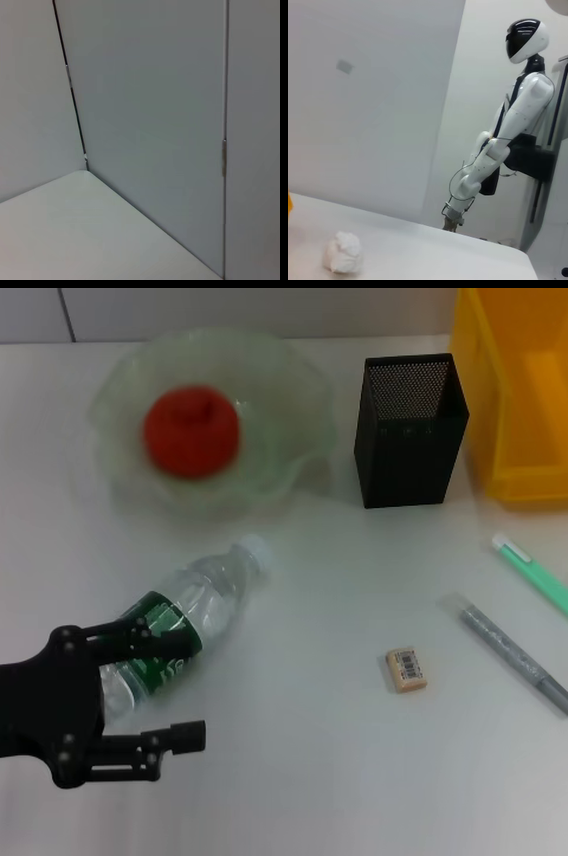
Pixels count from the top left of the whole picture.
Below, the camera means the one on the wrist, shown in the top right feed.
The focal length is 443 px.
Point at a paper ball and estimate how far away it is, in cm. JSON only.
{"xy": [343, 254], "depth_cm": 53.9}
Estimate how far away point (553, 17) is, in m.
2.283
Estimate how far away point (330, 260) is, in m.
0.539
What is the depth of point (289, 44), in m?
0.835
